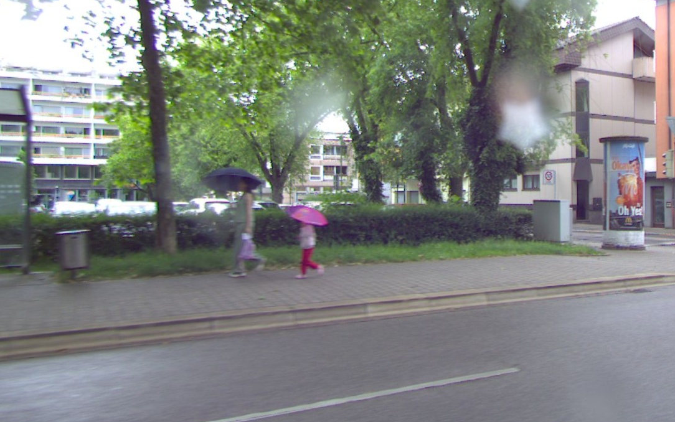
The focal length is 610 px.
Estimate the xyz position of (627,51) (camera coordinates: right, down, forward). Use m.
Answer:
(19.25, -10.15, 37.96)

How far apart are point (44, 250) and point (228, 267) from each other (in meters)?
4.84

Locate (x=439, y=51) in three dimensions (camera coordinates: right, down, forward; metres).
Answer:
(2.75, -4.13, 16.17)

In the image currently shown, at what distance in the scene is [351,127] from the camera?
29882mm

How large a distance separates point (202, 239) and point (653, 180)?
25.4 m

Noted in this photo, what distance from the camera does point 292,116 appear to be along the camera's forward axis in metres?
41.6

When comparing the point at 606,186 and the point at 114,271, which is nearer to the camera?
the point at 114,271

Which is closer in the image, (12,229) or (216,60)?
(12,229)

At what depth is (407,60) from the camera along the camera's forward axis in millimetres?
20849

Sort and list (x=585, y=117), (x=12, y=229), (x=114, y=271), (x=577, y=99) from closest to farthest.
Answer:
(x=114, y=271), (x=12, y=229), (x=585, y=117), (x=577, y=99)

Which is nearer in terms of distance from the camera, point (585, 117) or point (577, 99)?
point (585, 117)

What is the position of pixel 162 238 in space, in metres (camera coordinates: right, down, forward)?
(-3.32, 0.49, 12.65)

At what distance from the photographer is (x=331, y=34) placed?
1415 centimetres

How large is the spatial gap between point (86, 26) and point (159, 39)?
155 cm

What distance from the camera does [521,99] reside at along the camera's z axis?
17.0 metres

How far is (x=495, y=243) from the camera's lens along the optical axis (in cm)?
1427

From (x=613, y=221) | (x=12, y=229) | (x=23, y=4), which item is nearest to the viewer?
(x=23, y=4)

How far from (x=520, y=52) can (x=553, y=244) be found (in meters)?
4.43

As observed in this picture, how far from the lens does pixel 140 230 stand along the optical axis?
14.0 meters

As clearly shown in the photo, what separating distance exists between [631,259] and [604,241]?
5.56 metres

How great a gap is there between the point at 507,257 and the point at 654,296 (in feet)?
12.0

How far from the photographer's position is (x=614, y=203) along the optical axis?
17.0 metres

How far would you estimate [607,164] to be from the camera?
17.2 metres
